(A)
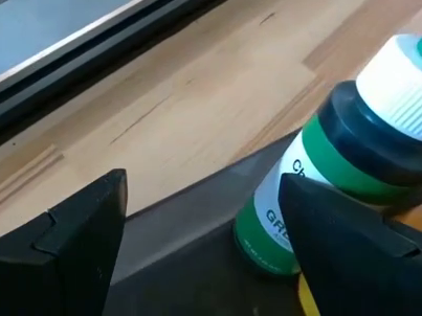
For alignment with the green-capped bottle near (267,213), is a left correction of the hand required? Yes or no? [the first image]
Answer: no
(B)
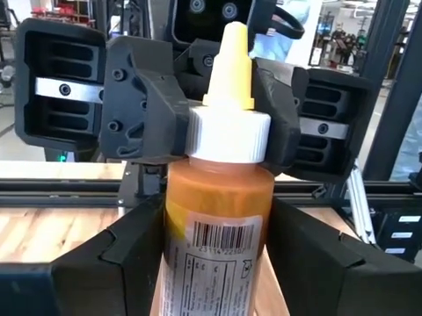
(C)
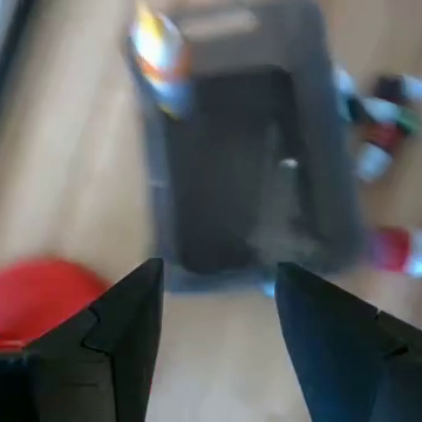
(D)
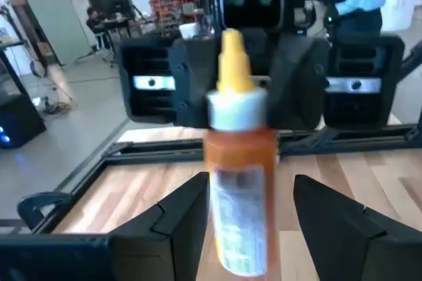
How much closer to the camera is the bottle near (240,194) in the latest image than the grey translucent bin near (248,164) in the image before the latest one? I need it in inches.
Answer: 8.3
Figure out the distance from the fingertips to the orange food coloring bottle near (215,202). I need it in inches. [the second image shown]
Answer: 1.1
